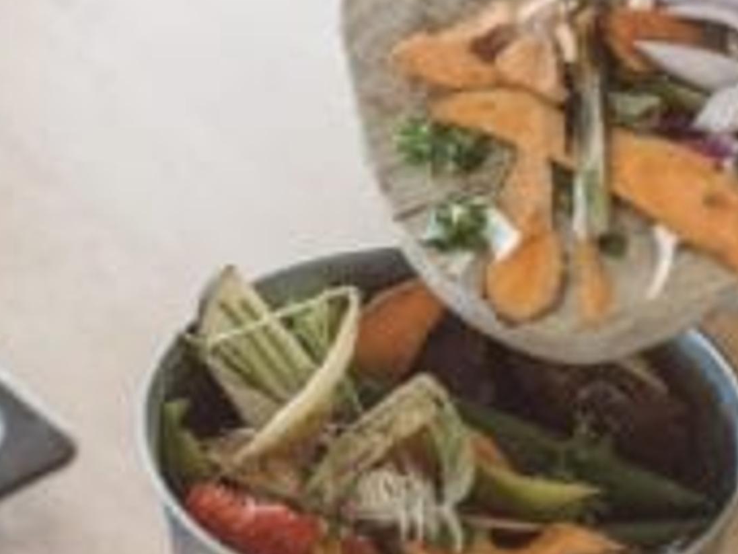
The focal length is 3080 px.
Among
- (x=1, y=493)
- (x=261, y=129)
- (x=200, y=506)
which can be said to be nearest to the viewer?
(x=200, y=506)

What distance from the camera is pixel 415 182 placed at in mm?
1251

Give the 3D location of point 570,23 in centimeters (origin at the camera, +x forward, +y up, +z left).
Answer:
(130, 11, -8)

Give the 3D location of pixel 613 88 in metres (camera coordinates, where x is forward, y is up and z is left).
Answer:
(1.30, 0.08, -0.10)

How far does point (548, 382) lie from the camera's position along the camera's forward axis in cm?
125

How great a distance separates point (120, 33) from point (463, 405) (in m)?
0.71

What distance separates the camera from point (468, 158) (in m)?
1.25

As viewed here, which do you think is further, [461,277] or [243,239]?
[243,239]

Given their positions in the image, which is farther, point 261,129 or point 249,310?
point 261,129

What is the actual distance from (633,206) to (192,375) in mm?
189

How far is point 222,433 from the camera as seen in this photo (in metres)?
1.21

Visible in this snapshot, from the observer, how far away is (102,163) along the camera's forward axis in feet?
5.81

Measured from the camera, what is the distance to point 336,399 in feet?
3.92

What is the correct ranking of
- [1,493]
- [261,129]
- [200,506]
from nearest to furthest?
[200,506], [1,493], [261,129]

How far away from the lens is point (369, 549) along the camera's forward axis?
44.6 inches

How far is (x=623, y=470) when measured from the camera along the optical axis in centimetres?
120

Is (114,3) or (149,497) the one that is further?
(114,3)

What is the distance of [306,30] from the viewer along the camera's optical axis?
1.89 m

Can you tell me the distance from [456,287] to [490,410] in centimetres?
7

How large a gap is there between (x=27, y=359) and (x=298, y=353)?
460mm

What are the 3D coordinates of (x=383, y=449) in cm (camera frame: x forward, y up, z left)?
(115, -6, -1)

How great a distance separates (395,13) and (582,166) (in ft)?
0.39

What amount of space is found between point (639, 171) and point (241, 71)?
65cm
